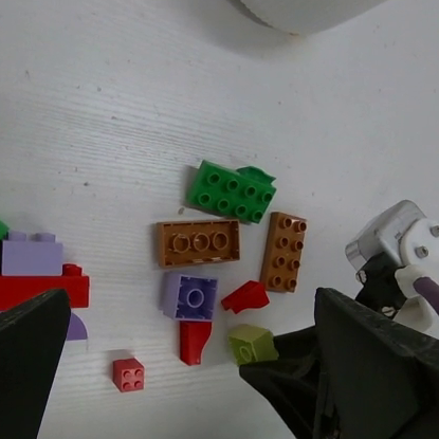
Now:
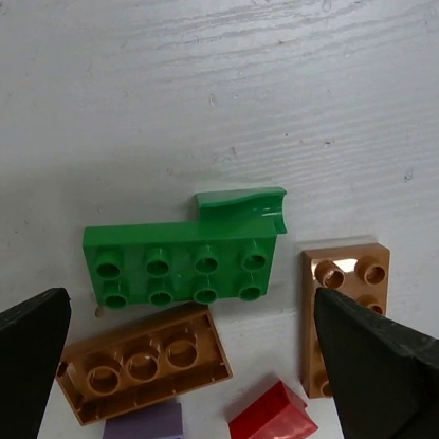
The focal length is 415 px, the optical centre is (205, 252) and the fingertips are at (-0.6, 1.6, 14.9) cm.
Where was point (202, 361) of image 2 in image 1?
[228, 247]
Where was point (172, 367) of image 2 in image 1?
[215, 246]
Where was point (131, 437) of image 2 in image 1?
[193, 274]
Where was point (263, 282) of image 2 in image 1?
[261, 215]
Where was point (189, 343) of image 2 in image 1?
[225, 235]
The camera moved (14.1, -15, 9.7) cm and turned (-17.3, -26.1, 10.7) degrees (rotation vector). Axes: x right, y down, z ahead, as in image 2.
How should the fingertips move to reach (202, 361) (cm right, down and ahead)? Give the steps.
Match in image 1: (228, 247)
Lens distortion: small
With the camera's turn undone = (228, 247) rotated by (17.3, 26.1, -10.7) degrees = (431, 79)
Parallax in y = 79 - 361 = -282 px
Pixels from centre = 79 - 252 = -173 px
Depth = (focal length * move down - pixels from centre * move ahead) / parallax = (415 * (-15) - (-173) * 9.7) / (-282) = (-6225 - (-1678.1)) / (-282) = -4546.9 / (-282) = 16.1 cm
Right of the camera = (x - centre x) * depth / focal length = (202 - 205) * 16.1 / 415 = -0.1 cm
Down from the camera = (y - centre y) * depth / focal length = (361 - 252) * 16.1 / 415 = 4.2 cm
From the fingertips = (right, down, depth) - fingertips = (-0.1, 4.2, 16.1) - (-0.6, 1.6, 14.9) = (0.5, 2.6, 1.2) cm
Between the fingers? no
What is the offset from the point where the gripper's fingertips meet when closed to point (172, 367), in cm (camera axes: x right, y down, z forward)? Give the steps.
Match in image 1: (215, 246)
Lens distortion: small
With the camera's turn undone = (215, 246) rotated by (17.3, 26.1, -10.7) degrees = (413, 83)
Parallax in y = 83 - 367 = -284 px
Pixels from centre = 83 - 252 = -169 px
Depth = (focal length * move down - pixels from centre * move ahead) / parallax = (415 * (-15) - (-169) * 9.7) / (-284) = (-6225 - (-1639.3)) / (-284) = -4585.7 / (-284) = 16.1 cm
Right of the camera = (x - centre x) * depth / focal length = (172 - 205) * 16.1 / 415 = -1.3 cm
Down from the camera = (y - centre y) * depth / focal length = (367 - 252) * 16.1 / 415 = 4.5 cm
From the fingertips = (right, down, depth) - fingertips = (-1.3, 4.5, 16.1) - (-0.6, 1.6, 14.9) = (-0.7, 2.9, 1.2) cm
Between the fingers? no
